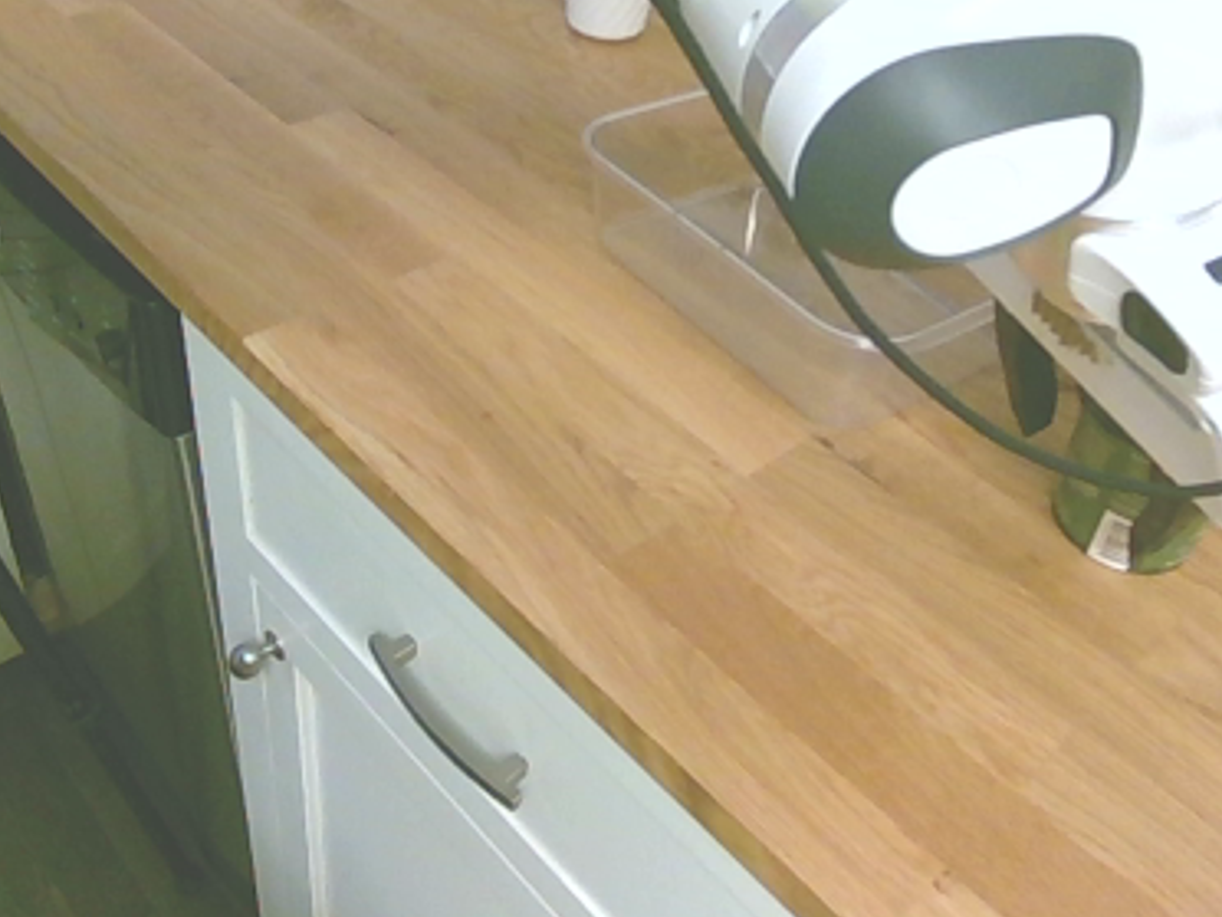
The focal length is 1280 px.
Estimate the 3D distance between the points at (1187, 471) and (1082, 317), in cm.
7.2
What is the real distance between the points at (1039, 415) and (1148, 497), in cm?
9.5
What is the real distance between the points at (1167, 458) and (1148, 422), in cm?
1.6
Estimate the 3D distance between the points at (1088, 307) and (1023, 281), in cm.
8.9
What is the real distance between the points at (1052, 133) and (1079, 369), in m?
0.193
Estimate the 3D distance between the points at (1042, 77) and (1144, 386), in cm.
17.7
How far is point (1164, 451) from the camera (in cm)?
49.9
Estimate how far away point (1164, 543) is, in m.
0.567
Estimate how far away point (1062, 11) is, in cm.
36.8
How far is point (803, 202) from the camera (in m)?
0.395
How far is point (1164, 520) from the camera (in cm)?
54.0
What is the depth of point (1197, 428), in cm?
47.0
